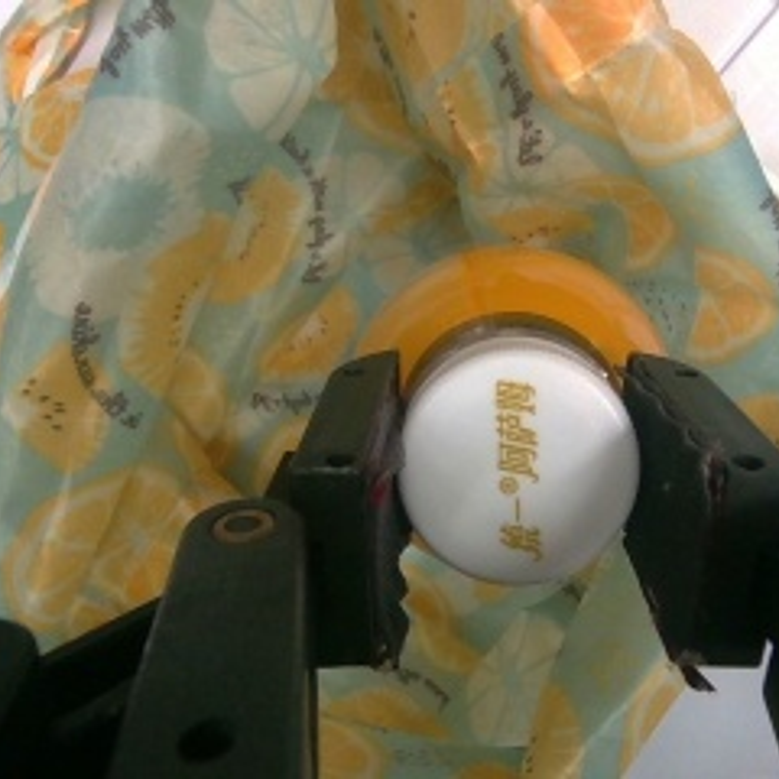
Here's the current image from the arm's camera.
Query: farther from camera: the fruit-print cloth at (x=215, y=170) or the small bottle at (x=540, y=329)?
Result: the fruit-print cloth
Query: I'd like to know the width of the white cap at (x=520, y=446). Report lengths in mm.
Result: roughly 30 mm
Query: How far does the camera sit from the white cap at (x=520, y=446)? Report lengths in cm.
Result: roughly 9.1 cm
